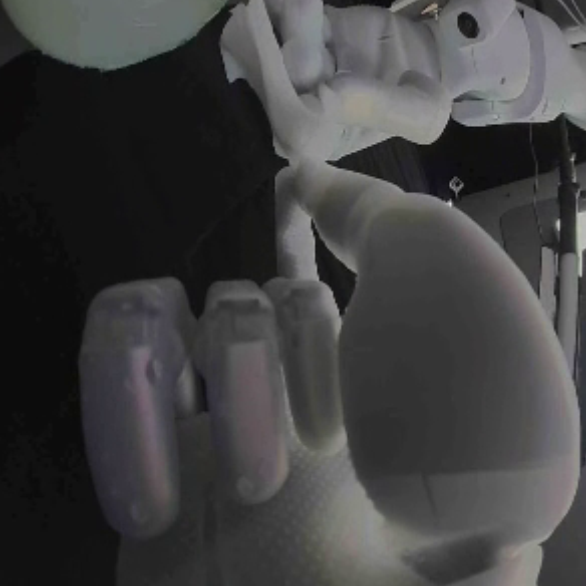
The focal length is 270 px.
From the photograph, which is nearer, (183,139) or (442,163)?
(183,139)

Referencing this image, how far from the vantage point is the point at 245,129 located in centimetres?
75.4

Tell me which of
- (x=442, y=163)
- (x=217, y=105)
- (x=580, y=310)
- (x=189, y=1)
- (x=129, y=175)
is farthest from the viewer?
(x=442, y=163)

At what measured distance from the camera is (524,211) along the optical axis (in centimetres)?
178.4

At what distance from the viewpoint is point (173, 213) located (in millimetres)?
601

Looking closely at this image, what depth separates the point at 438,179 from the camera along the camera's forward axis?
2.420 meters

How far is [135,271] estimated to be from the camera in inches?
21.06

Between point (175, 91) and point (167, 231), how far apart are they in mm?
286

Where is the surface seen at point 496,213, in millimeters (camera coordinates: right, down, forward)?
(1899, -574, 1992)

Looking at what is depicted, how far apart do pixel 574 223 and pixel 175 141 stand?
0.959 m

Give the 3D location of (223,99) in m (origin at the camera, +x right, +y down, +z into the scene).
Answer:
(-0.216, -0.434, 0.688)

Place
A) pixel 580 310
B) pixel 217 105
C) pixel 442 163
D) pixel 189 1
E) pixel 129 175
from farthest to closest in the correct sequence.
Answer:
pixel 442 163 > pixel 217 105 > pixel 129 175 > pixel 580 310 > pixel 189 1

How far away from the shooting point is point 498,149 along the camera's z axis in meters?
1.997

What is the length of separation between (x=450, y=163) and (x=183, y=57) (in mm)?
2613

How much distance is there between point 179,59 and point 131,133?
8.58 inches

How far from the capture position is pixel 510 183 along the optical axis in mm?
2093

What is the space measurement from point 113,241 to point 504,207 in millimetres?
2837

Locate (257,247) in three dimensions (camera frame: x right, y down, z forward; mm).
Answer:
(-105, -106, 798)

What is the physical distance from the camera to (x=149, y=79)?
526 millimetres

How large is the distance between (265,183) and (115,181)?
1.467ft

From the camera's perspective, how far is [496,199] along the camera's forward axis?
209.0 cm

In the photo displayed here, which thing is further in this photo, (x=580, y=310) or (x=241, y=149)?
(x=241, y=149)

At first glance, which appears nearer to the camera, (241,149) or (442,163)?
(241,149)
